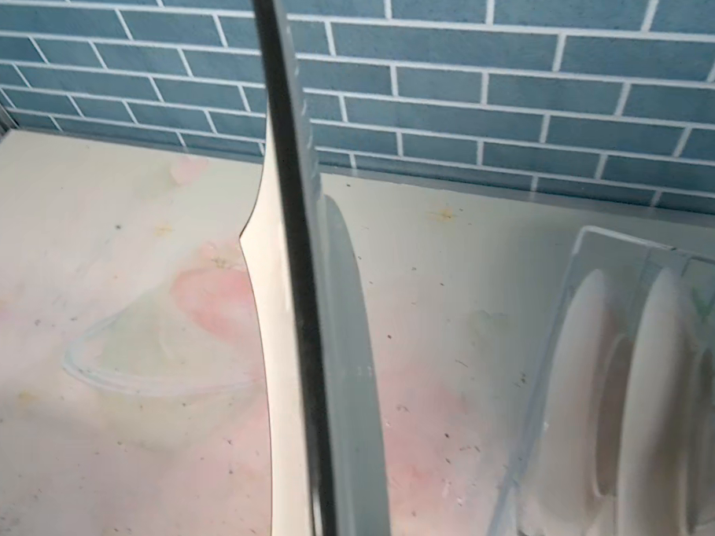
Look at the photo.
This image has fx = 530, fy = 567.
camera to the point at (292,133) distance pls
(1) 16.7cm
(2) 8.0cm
2

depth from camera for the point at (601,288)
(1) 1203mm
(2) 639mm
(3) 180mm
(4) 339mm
4

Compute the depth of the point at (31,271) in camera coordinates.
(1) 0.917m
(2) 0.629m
2

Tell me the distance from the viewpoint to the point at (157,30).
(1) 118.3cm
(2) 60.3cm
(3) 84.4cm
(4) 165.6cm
2

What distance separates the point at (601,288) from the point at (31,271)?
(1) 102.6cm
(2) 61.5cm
2

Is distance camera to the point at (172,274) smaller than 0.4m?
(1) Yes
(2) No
2

